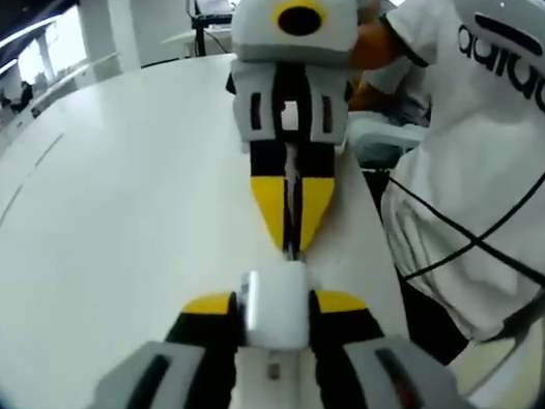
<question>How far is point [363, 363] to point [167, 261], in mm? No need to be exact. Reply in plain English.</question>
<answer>Straight-line distance, point [363, 363] to point [167, 261]: 144 millimeters.</answer>
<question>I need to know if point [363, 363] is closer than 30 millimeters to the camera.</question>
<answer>No.</answer>
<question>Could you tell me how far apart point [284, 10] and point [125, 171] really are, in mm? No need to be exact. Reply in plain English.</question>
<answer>The 3D distance between point [284, 10] and point [125, 171] comes to 231 millimeters.</answer>
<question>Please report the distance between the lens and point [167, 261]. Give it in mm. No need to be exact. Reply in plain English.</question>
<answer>In camera coordinates, point [167, 261] has a depth of 146 millimeters.</answer>
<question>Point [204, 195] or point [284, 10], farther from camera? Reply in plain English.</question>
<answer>In this photo, of point [204, 195] and point [284, 10], the more distant one is point [204, 195].</answer>
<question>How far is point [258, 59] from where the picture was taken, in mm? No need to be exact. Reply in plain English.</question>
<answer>Relative to the camera, point [258, 59] sits at a depth of 123 millimeters.</answer>
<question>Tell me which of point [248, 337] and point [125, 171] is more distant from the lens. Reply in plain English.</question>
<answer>Between point [248, 337] and point [125, 171], the object deeper in the scene is point [125, 171].</answer>
